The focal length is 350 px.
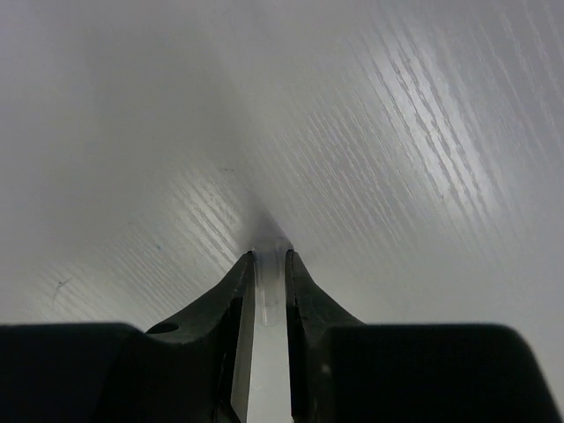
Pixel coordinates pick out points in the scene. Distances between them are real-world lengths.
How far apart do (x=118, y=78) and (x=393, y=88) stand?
9.8 centimetres

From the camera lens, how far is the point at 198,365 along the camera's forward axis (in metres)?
0.052

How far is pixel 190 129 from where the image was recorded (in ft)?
0.429

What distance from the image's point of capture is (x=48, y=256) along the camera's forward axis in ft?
0.507

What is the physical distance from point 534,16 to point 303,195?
0.322 feet

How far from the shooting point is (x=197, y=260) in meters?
0.154

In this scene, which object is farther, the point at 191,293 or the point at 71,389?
the point at 191,293

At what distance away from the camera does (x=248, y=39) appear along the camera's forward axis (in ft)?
0.388

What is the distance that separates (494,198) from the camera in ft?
0.458

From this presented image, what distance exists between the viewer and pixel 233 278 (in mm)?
109

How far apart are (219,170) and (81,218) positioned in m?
0.064

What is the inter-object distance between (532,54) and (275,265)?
0.403 ft

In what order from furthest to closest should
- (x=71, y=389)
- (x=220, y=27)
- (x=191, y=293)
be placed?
(x=191, y=293) → (x=220, y=27) → (x=71, y=389)

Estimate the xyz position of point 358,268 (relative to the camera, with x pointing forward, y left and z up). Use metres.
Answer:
(0.154, -0.033, -0.024)

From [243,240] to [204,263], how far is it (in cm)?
2.2

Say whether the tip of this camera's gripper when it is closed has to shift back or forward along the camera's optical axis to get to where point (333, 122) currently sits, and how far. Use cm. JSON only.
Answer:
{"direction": "back", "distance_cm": 2.0}

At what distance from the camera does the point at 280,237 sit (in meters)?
0.148

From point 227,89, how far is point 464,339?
114 millimetres

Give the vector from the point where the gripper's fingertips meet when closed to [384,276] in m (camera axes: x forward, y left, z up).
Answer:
(0.006, -0.050, -0.009)

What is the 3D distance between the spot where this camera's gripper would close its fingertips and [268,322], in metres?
0.036

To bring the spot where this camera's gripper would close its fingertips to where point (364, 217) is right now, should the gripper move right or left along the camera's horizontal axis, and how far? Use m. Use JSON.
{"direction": "right", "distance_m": 0.038}

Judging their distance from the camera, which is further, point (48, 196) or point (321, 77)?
point (48, 196)

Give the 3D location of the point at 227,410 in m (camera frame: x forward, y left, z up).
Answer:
(0.073, 0.012, -0.041)

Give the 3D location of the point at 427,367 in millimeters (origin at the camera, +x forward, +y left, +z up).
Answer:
(31, -13, -14)

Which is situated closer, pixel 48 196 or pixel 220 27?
pixel 220 27

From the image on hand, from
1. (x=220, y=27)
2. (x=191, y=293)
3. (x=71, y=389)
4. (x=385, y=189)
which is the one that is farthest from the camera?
(x=191, y=293)

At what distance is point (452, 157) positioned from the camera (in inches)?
5.25
